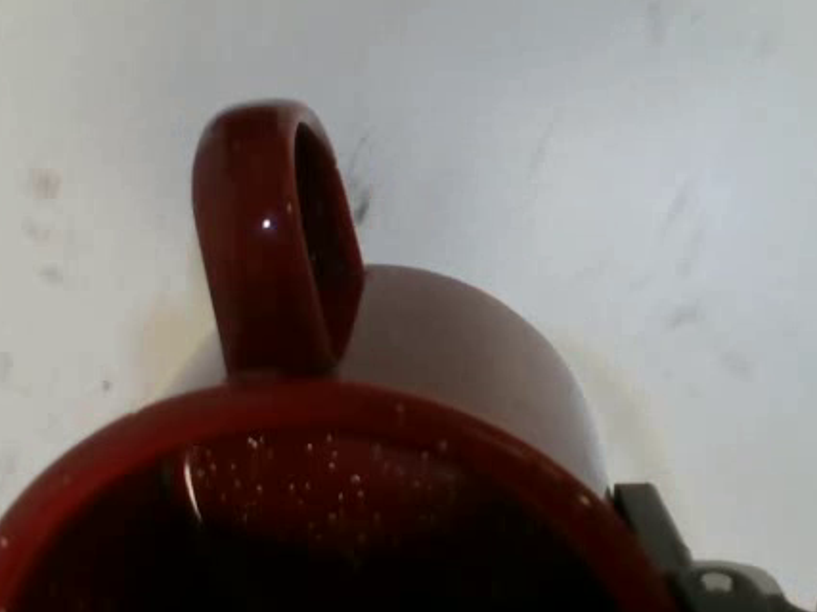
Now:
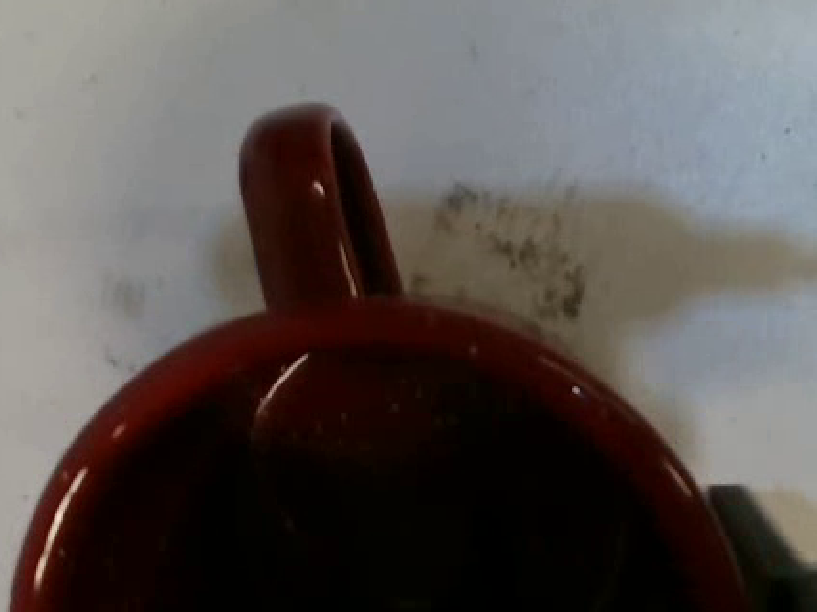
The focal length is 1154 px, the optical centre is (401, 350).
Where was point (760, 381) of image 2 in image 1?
[480, 274]
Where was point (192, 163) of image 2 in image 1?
[102, 92]
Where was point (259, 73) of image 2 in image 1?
[155, 34]
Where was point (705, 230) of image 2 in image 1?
[450, 168]
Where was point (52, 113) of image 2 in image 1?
[4, 48]
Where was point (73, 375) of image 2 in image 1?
[1, 236]
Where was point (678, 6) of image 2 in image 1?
[440, 17]
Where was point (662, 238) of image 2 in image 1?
[422, 171]
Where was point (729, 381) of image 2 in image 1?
[460, 273]
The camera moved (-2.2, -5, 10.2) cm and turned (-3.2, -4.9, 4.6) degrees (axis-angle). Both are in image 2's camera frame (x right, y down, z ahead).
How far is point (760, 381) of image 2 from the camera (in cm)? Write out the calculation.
In image 1: (480, 274)
Lens distortion: small
Without the rotation = (480, 274) rotated by (3.2, 4.9, -4.6) degrees = (572, 198)
Parallax in x = 572 - 760 = -188 px
Pixels from centre = 572 - 401 = 171 px
Depth = (focal length × move right - pixels from centre × move ahead) / parallax = (1154 × (-2.2) - 171 × 10.2) / (-188) = (-2538.8 - 1744.2) / (-188) = -4283 / (-188) = 22.8 cm
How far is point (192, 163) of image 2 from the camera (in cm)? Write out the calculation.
In image 1: (102, 92)
Lens distortion: small
Without the rotation = (102, 92) rotated by (3.2, 4.9, -4.6) degrees = (180, 50)
Parallax in y = 50 - 163 = -113 px
Pixels from centre = 50 - 350 = -300 px
Depth = (focal length × move down - pixels from centre × move ahead) / parallax = (1154 × (-5) - (-300) × 10.2) / (-113) = (-5770 - (-3060)) / (-113) = -2710 / (-113) = 24.0 cm
